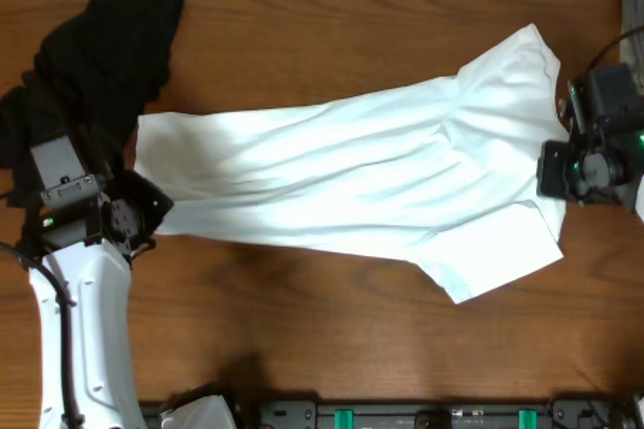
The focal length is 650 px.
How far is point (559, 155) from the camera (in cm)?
74.3
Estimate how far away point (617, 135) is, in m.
0.581
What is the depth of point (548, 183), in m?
0.737
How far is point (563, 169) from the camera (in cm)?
73.7
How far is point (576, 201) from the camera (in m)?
0.746
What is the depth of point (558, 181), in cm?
73.9
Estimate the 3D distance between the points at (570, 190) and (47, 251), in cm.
52.8
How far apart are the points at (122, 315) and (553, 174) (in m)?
0.470
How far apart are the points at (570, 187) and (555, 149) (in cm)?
4.8
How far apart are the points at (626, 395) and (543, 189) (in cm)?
24.3
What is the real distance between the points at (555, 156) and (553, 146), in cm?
1.2
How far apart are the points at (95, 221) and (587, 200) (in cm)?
51.2
